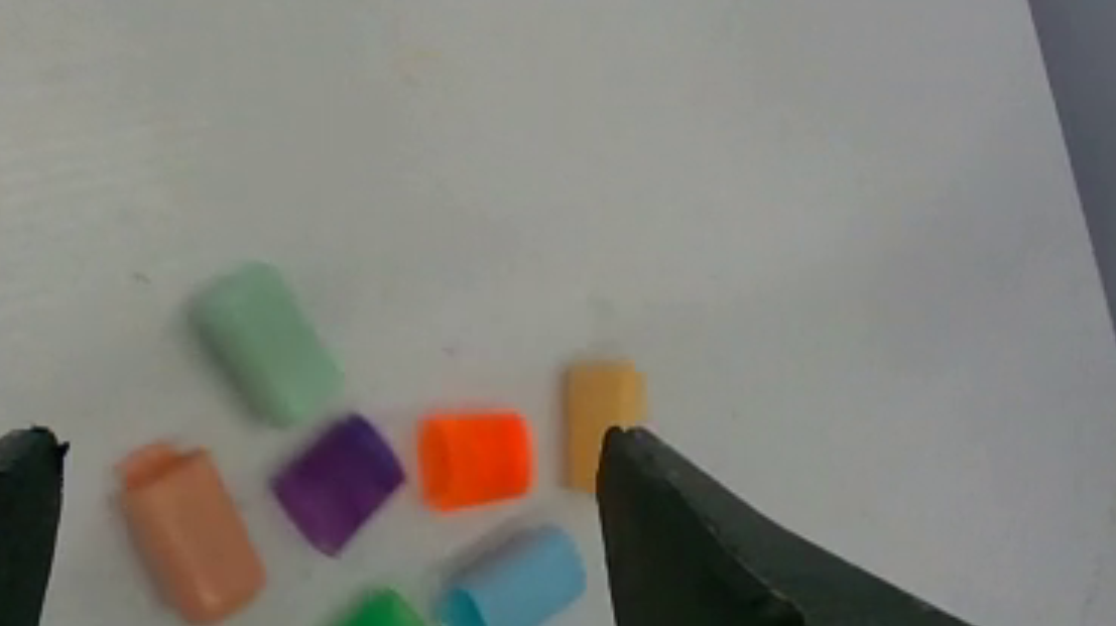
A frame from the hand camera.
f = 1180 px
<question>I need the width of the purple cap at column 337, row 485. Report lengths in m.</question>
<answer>0.033 m</answer>
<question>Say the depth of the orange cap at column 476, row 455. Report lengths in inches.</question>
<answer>13.3 in</answer>
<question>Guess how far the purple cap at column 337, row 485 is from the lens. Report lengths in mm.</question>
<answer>318 mm</answer>
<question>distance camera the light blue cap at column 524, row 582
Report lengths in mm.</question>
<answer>340 mm</answer>
